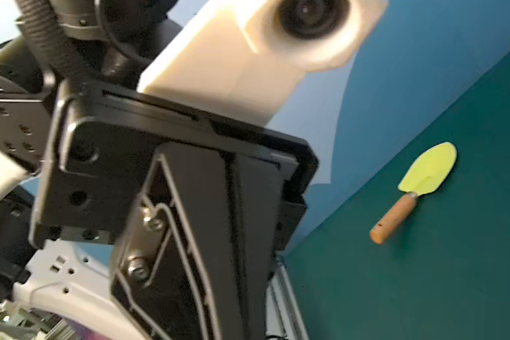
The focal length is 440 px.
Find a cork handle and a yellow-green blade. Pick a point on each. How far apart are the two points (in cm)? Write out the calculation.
Cork handle: pixel (405, 204), depth ≈ 62.4 cm
Yellow-green blade: pixel (432, 166), depth ≈ 66.0 cm
Offset across the image ≈ 7.1 cm
Depth offset = 66.0 − 62.4 = 3.6 cm
Distance = √(offset across the image² + depth offset²) = √(7.1² + 3.6²) = 8.0 cm
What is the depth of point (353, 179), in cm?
80.3
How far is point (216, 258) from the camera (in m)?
0.124
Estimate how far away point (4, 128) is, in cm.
24.4
